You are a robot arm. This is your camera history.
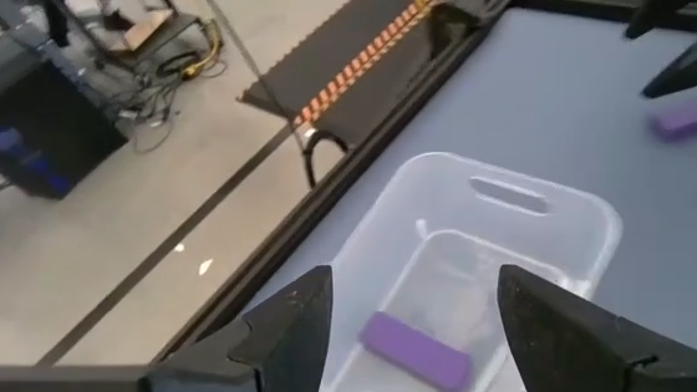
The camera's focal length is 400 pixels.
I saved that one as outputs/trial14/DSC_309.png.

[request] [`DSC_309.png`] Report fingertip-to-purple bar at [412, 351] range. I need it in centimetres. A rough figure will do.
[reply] 17
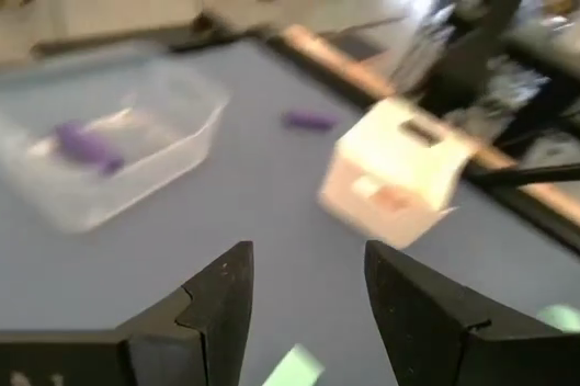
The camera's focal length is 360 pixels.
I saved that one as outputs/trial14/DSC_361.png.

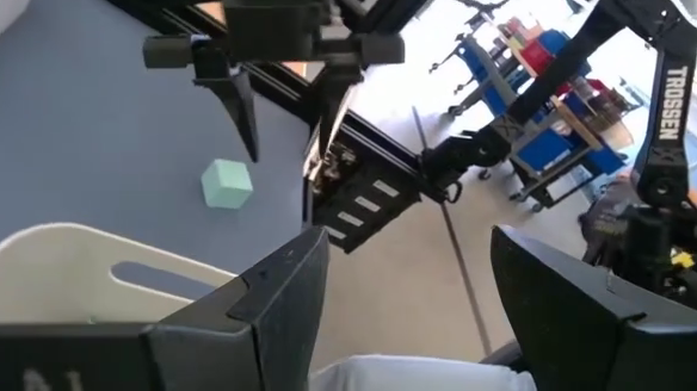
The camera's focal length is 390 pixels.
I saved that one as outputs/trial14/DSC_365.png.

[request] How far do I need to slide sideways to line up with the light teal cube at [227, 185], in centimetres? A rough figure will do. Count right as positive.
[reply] -13
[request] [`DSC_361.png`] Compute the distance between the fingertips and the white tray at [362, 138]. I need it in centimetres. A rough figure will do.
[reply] 36
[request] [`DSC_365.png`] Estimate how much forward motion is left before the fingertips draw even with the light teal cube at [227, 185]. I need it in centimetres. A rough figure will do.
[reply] 20
